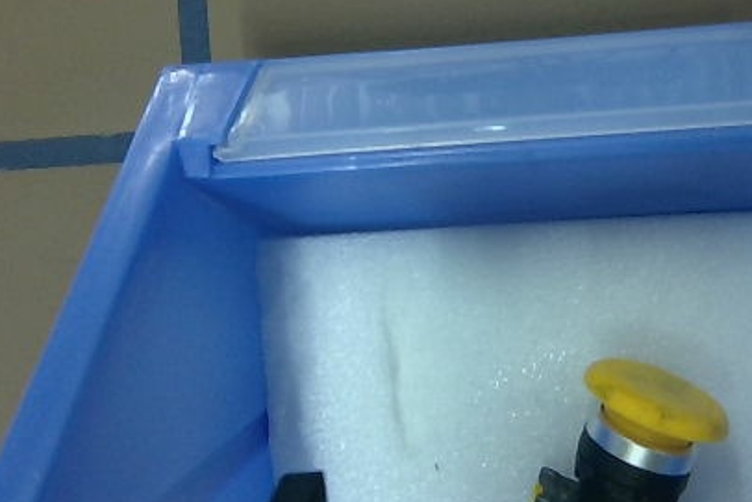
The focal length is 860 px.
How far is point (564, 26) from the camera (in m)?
0.270
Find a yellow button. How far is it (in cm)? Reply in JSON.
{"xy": [654, 408], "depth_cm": 20.9}
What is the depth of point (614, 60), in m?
0.218
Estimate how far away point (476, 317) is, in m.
0.248
